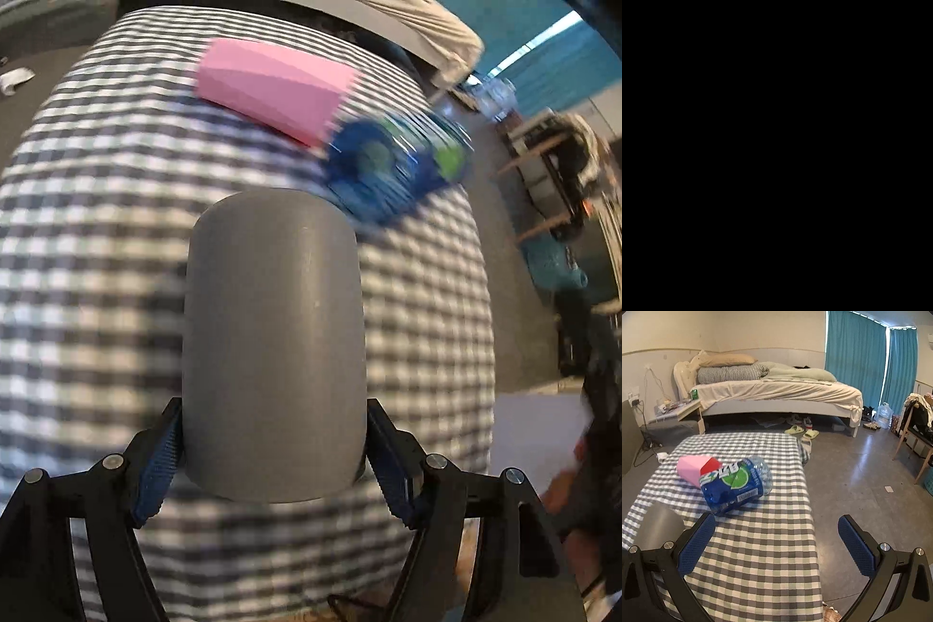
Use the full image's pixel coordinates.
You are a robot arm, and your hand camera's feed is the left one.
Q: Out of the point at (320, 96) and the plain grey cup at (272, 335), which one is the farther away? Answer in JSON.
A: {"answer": "point at (320, 96)"}
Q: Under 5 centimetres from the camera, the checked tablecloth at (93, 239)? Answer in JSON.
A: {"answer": false}
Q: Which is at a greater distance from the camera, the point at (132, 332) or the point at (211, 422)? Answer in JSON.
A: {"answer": "point at (132, 332)"}
